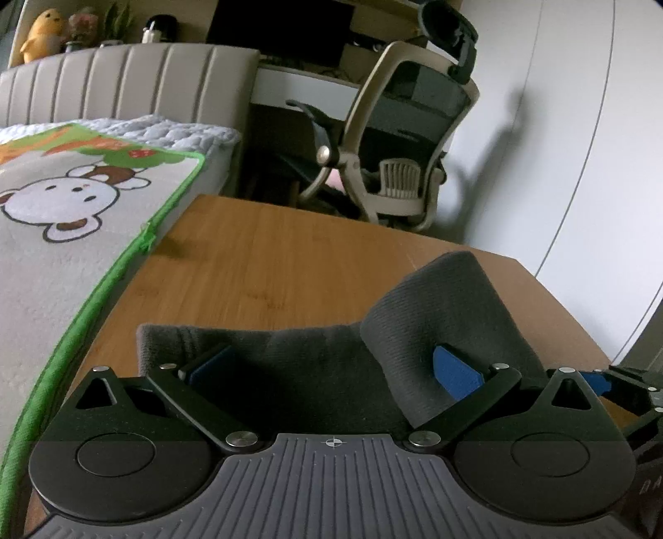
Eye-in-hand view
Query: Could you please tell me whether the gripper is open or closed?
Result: Open
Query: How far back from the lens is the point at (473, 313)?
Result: Roughly 5.8 inches.
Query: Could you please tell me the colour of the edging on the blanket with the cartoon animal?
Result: Green
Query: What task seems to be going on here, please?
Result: Handling or folding fabric
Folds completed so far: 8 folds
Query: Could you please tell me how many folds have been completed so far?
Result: So far, 8 folds have been completed.
